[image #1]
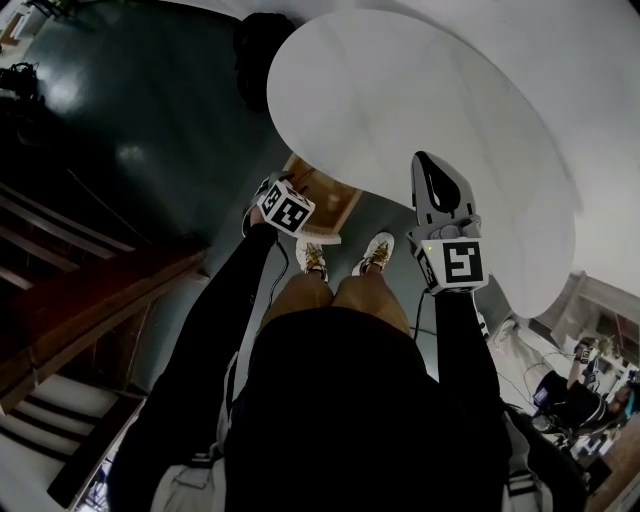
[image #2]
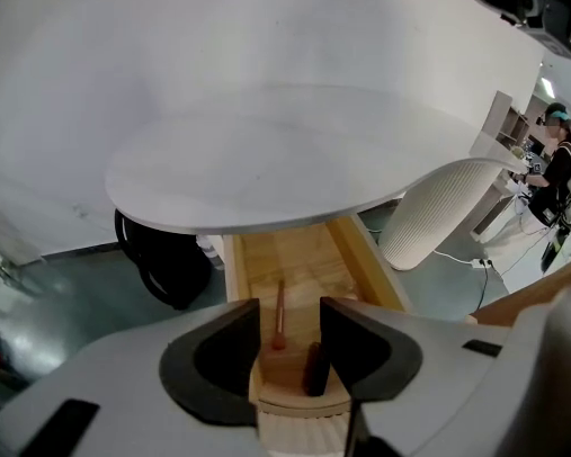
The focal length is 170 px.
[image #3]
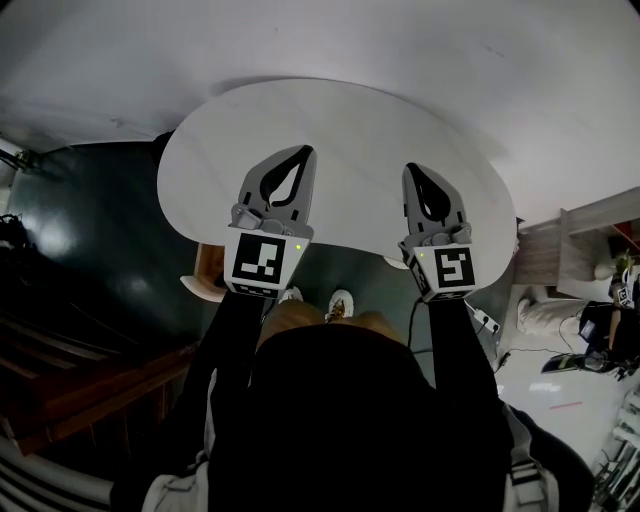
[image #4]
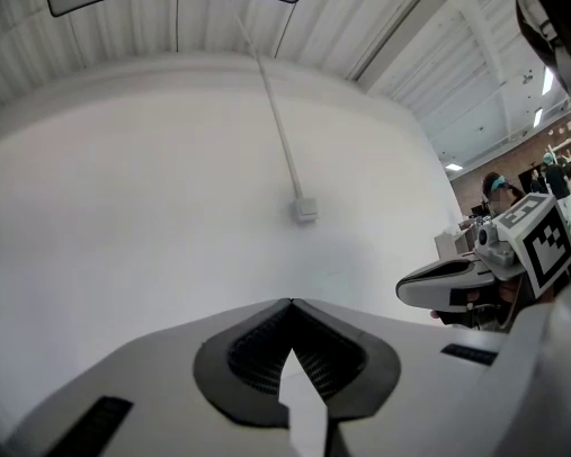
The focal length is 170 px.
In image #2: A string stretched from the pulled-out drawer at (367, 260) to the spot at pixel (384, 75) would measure 74.0 cm.
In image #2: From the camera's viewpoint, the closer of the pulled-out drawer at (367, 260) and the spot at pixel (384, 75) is the pulled-out drawer at (367, 260).
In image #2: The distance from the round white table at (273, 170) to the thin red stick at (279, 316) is 25.5 cm.
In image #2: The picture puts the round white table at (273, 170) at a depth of 14.0 cm.
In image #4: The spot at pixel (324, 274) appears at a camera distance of 64.8 cm.
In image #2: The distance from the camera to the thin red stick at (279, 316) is 28.7 cm.
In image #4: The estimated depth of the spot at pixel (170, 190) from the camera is 52.6 cm.
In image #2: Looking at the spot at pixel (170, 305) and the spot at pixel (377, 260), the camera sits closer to the spot at pixel (377, 260).
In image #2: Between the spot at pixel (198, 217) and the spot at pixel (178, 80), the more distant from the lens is the spot at pixel (178, 80).
